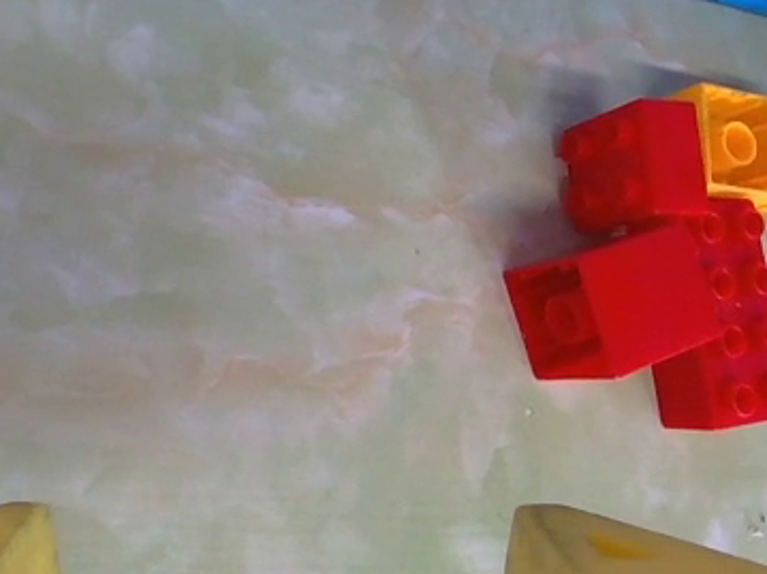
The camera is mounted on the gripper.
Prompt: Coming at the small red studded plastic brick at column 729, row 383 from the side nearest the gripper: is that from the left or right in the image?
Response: Left.

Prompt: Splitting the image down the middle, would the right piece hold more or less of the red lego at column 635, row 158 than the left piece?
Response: More.

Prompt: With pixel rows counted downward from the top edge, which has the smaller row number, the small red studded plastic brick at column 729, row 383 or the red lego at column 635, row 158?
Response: The red lego.

